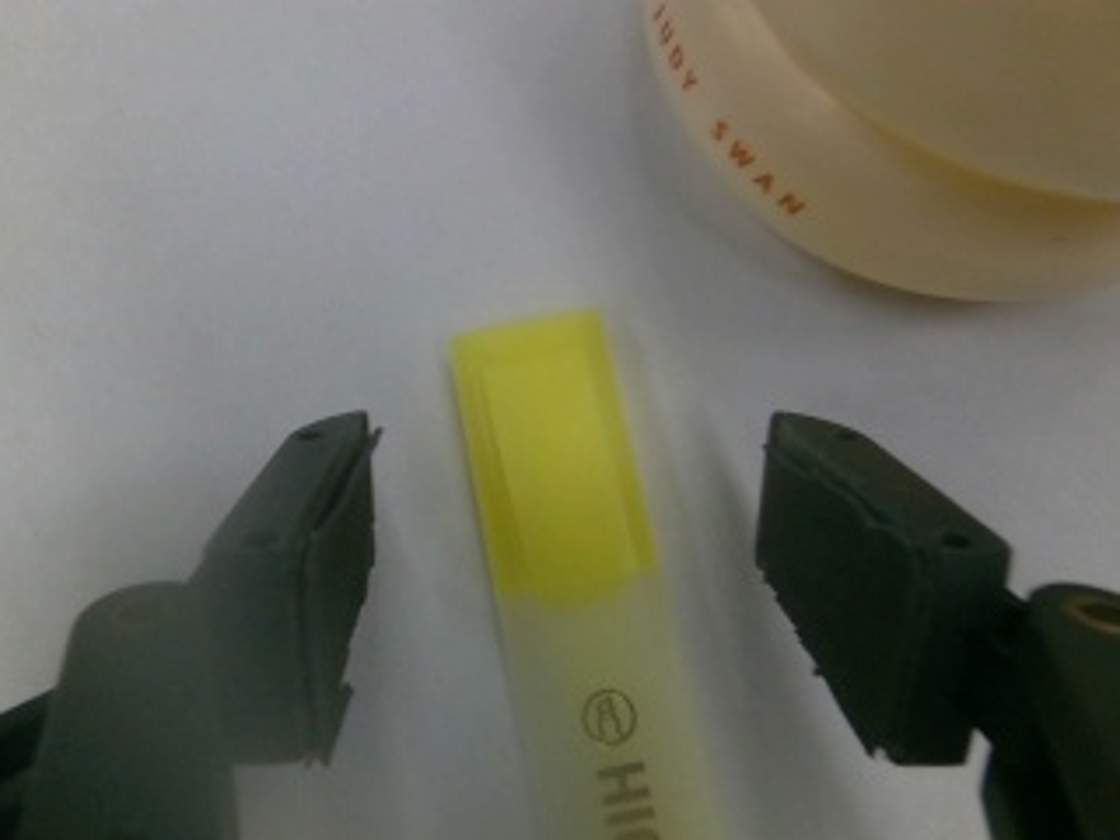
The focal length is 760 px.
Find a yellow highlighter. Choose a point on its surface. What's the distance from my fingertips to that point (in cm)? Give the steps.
Where the fingertips would meet: pixel (559, 463), depth ~ 11.2 cm
Yellow highlighter: pixel (600, 694), depth ~ 10.3 cm
Forward = object depth - fingertip depth = 10.3 - 11.2 = -0.9 cm
Right of the fingertips ~ 0.5 cm
Down from the fingertips ~ 3.1 cm
Total distance = sqrt(forward**2 + right**2 + down**2) = sqrt((-0.9)**2 + 0.5**2 + 3.1**2) = 3.3 cm
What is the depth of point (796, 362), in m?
0.12
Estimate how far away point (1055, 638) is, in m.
0.06
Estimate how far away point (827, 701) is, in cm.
11.5
